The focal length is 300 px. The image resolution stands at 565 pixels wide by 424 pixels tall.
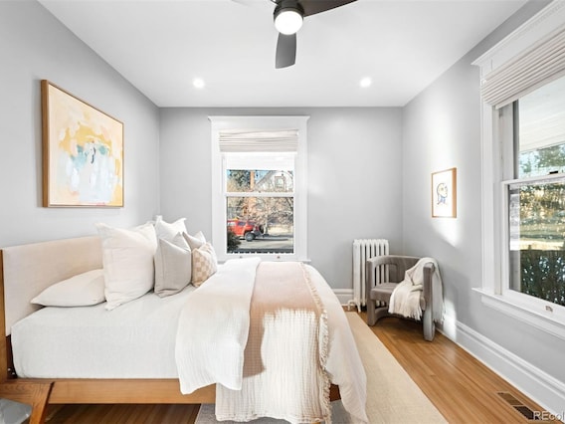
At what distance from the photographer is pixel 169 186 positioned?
3.99 m

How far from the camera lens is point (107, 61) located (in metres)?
2.73

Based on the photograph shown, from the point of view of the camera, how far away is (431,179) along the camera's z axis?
334 centimetres

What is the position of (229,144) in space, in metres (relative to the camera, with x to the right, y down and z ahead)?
(-0.71, -0.89, 4.01)

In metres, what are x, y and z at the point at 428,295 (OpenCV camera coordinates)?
(1.40, 0.80, 2.90)

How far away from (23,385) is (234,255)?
102 inches

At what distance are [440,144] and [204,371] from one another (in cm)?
302

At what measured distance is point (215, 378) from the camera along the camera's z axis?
157 cm

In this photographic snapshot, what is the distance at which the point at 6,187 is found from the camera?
5.67 feet

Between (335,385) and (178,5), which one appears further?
(178,5)

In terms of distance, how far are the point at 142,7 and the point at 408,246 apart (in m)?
3.66

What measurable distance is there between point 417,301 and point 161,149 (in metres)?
3.52

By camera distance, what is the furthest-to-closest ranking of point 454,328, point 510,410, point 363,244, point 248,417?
point 363,244, point 454,328, point 510,410, point 248,417

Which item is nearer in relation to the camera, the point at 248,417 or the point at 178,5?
the point at 248,417

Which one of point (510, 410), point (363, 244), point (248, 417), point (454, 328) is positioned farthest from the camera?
point (363, 244)

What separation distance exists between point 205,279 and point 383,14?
231cm

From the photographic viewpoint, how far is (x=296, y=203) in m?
4.10

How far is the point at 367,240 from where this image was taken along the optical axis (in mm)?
3911

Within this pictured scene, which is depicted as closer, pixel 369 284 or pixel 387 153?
pixel 369 284

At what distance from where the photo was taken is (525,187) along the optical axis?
7.25ft

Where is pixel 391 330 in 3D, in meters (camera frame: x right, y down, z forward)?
(1.14, 1.25, 3.17)

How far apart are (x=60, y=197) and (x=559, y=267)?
3.39 meters

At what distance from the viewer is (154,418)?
185cm
